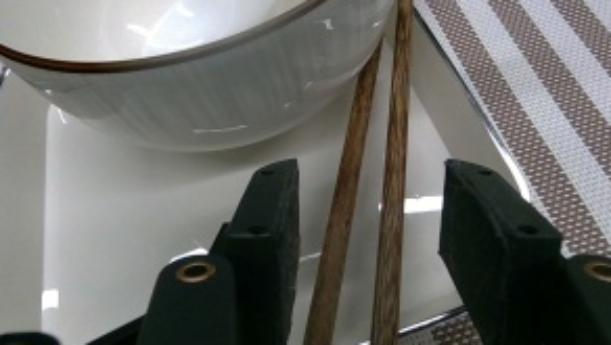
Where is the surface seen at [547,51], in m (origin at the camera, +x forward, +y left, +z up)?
(0.163, -0.089, 0.045)

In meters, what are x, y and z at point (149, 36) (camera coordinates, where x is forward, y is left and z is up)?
(0.159, 0.054, 0.047)

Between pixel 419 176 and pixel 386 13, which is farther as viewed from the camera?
pixel 419 176

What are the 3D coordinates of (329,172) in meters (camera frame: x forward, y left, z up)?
(0.148, -0.008, 0.000)

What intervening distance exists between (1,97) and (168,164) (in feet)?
0.215

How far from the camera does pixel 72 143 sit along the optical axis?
0.172 meters

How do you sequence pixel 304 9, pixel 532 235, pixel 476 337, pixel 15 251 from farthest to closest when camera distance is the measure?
pixel 15 251 → pixel 476 337 → pixel 304 9 → pixel 532 235

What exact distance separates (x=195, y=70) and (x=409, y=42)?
3.40 inches

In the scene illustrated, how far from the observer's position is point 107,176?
16.1cm

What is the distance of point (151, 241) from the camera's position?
146 millimetres

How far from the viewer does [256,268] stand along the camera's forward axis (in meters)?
0.074

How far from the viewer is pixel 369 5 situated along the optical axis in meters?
0.103

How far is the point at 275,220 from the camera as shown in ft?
0.254

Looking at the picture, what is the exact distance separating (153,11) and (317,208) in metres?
0.090

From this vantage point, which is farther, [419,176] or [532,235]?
[419,176]

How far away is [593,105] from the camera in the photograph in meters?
0.149

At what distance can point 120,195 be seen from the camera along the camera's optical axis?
156 mm

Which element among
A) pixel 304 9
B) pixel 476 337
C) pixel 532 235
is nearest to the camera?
pixel 532 235

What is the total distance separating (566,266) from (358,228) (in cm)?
7.4

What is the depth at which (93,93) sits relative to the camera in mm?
96

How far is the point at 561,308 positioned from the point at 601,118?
0.353 ft

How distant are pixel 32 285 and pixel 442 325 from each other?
0.400ft
